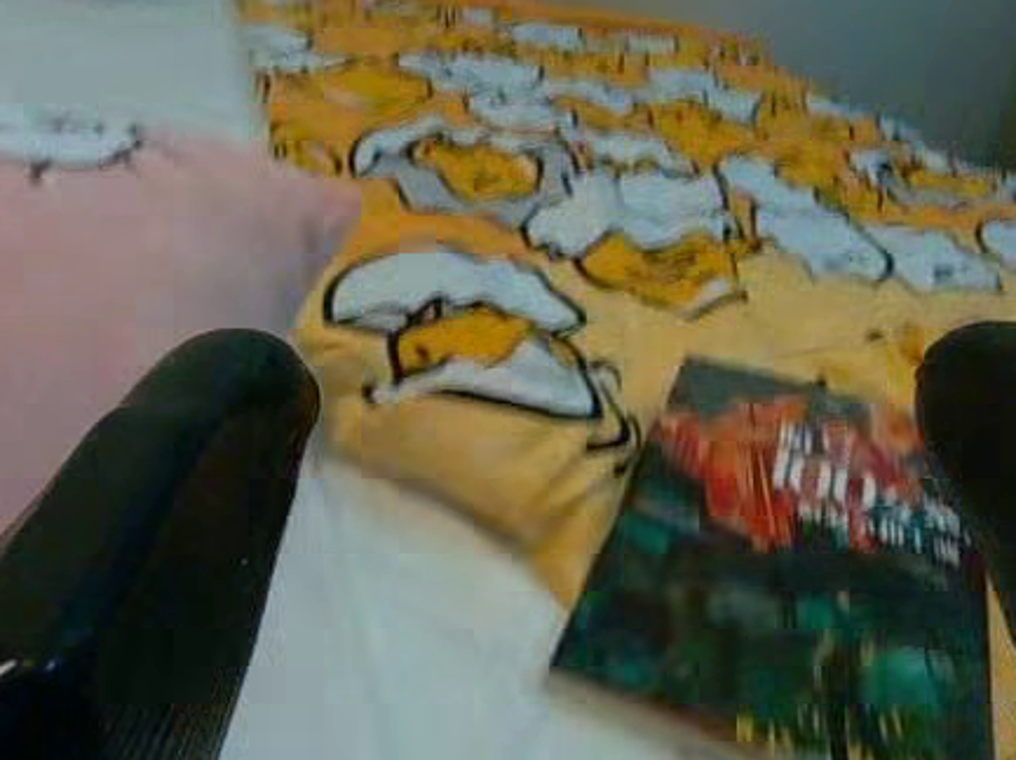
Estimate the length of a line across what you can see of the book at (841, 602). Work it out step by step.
Physical size ≈ 13.5 cm
Edges: (623, 509), (986, 664)
Apparent size = √((986 - 623)² + (664 - 509)²) = 395 px
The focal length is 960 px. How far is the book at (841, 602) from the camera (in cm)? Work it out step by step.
Depth = focal length · physical size / apparent size = 960 · 13.5 / 395 = 32.8 cm
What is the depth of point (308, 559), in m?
0.35
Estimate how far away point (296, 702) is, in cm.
29.8
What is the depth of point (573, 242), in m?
0.61
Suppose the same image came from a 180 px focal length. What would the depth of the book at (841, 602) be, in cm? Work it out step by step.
Depth = focal length · physical size / apparent size = 180 · 13.5 / 395 = 6.2 cm
